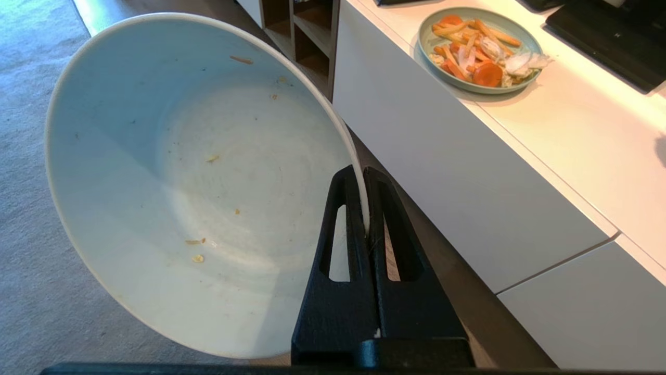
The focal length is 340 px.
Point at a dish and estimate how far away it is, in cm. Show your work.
Position in the image: (479, 48)
Edge pixels: (419, 33), (542, 69)
Apparent size = √((542 - 419)² + (69 - 33)²) = 128 px
Physical size ≈ 19.1 cm
Distance from the camera = focal length × physical size / apparent size = 340 × 19.1 / 128 = 50.7 cm
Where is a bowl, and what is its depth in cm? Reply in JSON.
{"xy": [493, 20], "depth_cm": 56.1}
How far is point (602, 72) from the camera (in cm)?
53.9
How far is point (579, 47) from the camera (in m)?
0.559
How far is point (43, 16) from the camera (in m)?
1.138
